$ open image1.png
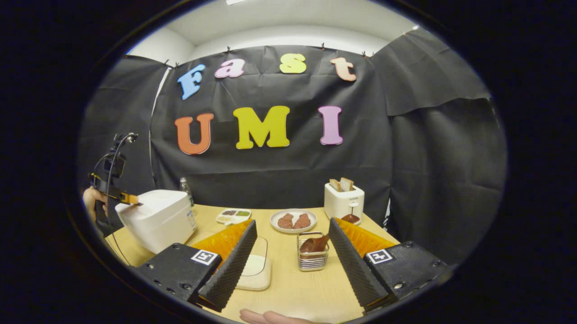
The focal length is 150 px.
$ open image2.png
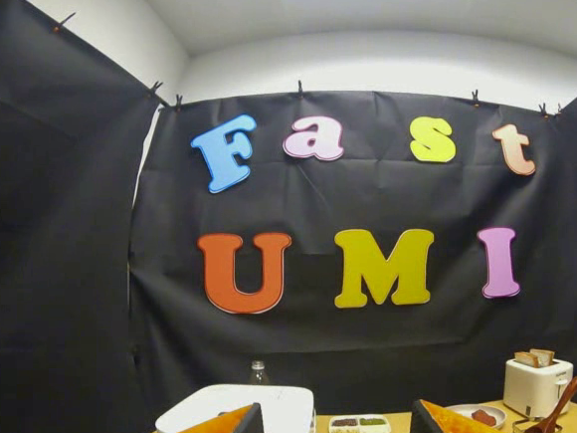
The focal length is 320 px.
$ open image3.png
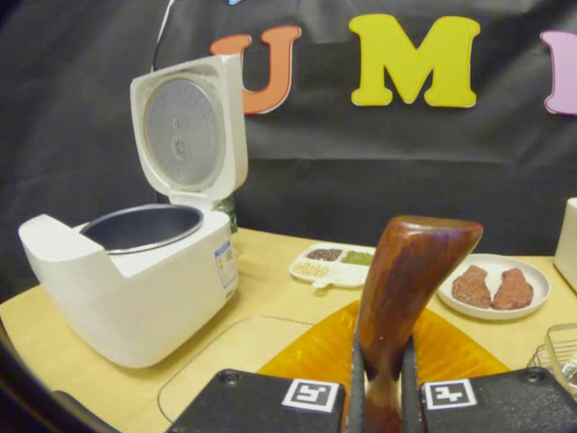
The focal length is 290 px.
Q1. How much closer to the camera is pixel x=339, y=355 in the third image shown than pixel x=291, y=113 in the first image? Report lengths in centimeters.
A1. 77.9cm

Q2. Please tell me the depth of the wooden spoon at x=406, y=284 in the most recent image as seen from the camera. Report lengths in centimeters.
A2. 7.9cm

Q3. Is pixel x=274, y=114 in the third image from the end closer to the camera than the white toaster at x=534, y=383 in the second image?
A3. no

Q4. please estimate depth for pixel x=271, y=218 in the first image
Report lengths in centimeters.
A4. 59.8cm

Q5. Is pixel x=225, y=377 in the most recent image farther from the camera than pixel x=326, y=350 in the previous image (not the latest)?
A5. no

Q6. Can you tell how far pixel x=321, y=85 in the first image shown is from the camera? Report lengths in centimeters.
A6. 86.0cm

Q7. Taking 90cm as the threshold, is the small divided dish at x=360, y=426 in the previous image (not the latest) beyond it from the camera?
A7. no

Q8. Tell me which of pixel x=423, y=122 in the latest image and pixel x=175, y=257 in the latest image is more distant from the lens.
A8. pixel x=423, y=122 in the latest image

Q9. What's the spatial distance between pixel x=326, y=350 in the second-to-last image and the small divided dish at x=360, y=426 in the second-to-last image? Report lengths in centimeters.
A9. 32.1cm

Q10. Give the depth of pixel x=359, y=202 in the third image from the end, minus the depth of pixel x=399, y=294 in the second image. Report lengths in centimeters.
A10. -42.3cm

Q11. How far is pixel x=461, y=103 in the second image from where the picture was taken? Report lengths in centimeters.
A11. 112.4cm

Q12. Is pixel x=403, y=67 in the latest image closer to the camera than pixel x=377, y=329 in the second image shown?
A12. yes

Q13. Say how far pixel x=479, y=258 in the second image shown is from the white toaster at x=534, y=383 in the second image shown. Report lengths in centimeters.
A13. 52.2cm

